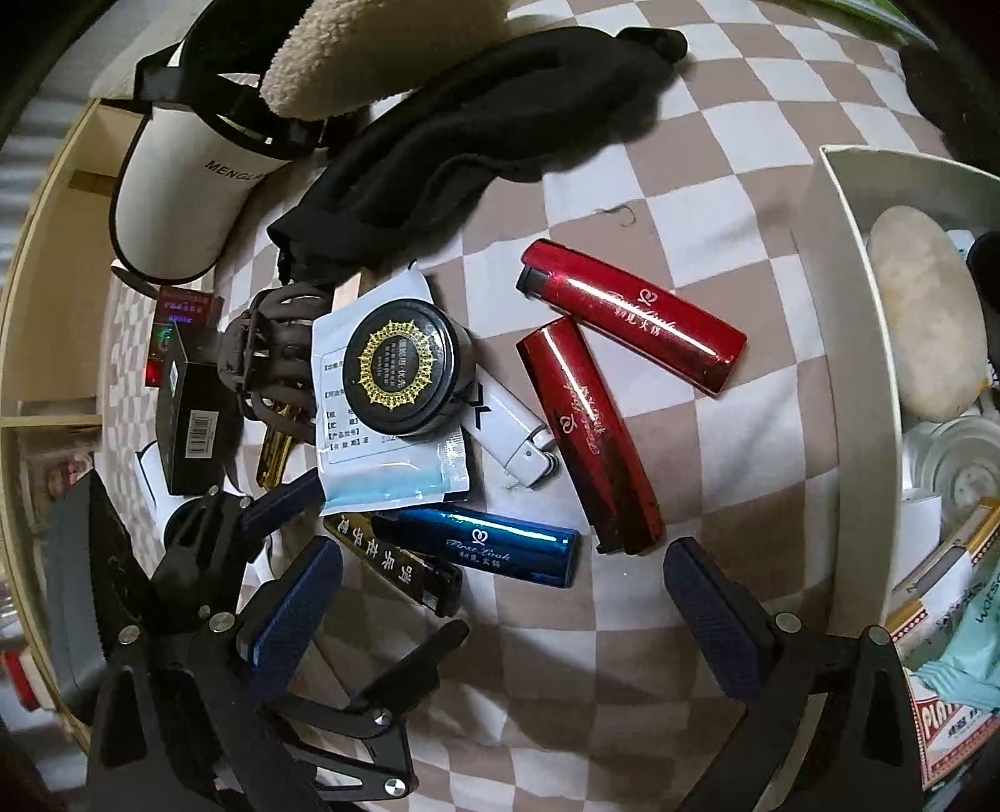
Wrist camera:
How far should the jaws open to grab the white lighter @ (510, 430)?
Answer: about 2.1 cm
The white lighter @ (510, 430): how long?
Answer: about 3.7 cm
Taking depth into account, what's the distance between the black round tin @ (400, 374) and the blue lighter @ (481, 545)?
Answer: about 6.6 cm
